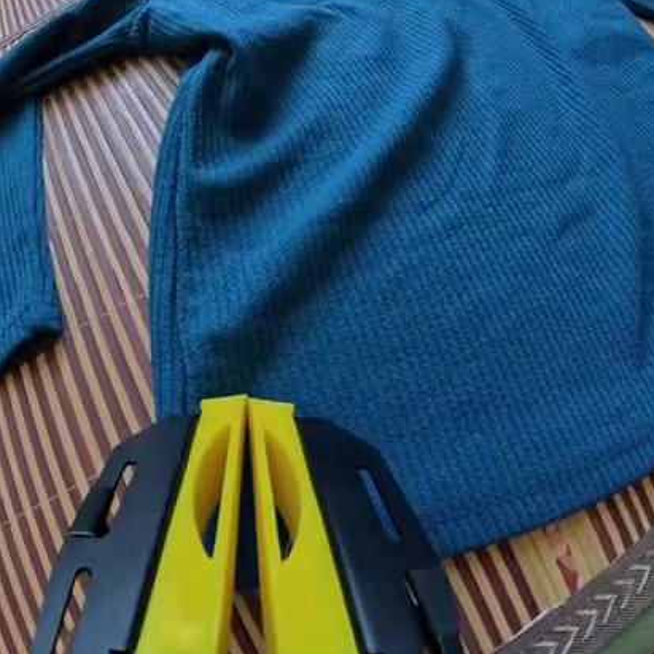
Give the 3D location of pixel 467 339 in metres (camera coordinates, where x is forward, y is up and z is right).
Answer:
(0.188, -0.004, 0.059)

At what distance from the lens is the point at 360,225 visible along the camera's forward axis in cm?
20.9

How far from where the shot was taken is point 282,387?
0.574 feet

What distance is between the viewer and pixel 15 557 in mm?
143

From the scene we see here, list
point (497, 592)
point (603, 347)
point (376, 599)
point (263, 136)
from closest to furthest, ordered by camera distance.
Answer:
point (376, 599), point (497, 592), point (603, 347), point (263, 136)

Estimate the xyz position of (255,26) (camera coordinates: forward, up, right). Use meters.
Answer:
(0.263, 0.200, -0.037)

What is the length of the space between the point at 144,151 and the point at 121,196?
0.034 meters

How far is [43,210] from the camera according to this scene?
0.722 feet

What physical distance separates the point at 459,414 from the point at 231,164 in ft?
0.523

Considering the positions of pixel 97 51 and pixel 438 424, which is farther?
pixel 97 51

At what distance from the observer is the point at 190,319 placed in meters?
0.179

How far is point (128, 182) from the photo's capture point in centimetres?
22.7

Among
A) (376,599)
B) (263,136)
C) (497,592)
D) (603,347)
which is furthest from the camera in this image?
(263,136)

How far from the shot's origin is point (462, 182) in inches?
8.95

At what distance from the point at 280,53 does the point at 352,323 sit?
0.624 ft

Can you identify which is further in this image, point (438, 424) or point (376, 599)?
point (438, 424)

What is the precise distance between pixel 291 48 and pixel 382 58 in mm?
59

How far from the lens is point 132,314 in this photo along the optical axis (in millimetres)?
193

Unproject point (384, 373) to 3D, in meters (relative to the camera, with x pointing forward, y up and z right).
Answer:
(0.179, -0.018, 0.023)

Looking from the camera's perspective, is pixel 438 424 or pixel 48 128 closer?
pixel 438 424

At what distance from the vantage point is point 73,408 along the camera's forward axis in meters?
0.174

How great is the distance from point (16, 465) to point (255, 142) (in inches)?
7.99

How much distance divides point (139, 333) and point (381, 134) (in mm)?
160
